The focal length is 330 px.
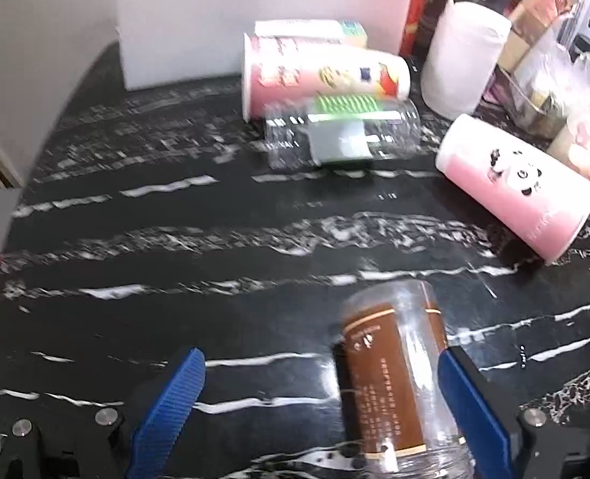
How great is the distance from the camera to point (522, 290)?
23.7cm

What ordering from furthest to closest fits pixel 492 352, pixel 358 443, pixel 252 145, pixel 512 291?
pixel 252 145, pixel 512 291, pixel 492 352, pixel 358 443

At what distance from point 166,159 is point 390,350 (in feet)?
0.878

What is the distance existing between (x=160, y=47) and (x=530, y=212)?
0.436 meters

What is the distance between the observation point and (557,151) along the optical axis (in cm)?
26.2

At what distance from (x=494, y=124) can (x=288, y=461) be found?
426mm

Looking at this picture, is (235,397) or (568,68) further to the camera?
(568,68)

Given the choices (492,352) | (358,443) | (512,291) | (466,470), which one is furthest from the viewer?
(512,291)

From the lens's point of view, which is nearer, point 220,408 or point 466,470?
point 466,470

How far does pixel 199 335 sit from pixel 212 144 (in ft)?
0.613

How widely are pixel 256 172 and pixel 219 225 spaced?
64 mm

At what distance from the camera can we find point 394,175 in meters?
0.298

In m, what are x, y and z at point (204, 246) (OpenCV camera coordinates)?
(-0.072, 0.005, 0.257)

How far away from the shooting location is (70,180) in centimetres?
29.7

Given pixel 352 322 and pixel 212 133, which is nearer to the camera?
pixel 352 322

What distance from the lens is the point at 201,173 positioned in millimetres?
296

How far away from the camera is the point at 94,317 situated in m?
0.224

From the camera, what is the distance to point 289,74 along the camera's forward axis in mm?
274

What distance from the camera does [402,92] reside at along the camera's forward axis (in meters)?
0.307

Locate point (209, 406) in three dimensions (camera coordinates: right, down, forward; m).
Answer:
(-0.058, 0.108, 0.195)

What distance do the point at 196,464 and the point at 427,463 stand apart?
0.142 metres

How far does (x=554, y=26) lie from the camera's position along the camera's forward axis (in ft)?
0.784

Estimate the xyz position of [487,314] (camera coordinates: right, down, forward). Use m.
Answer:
(0.151, 0.058, 0.227)
